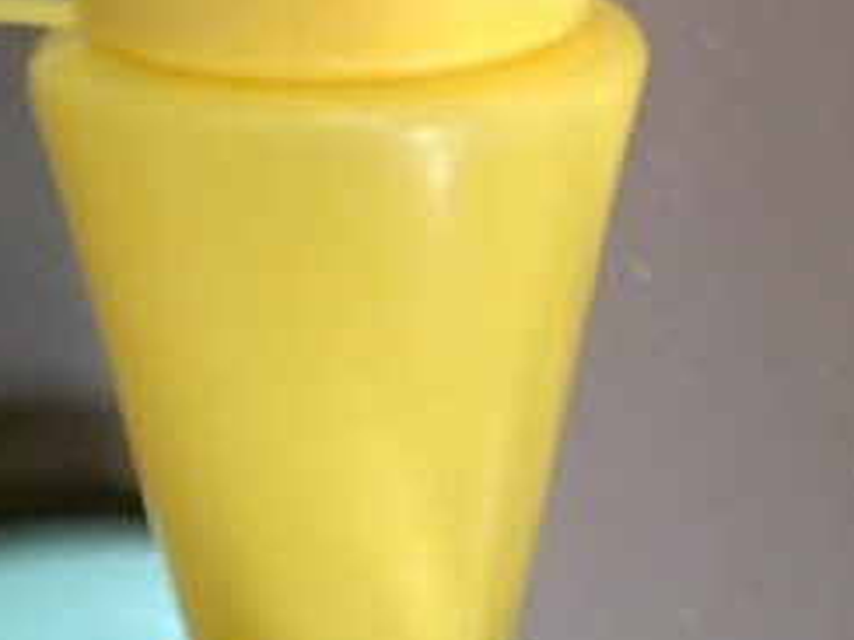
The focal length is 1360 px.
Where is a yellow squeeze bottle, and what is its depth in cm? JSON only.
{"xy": [337, 89], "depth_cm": 8.4}
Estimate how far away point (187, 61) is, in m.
0.084
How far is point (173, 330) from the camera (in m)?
0.090
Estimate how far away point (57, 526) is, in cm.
30.1
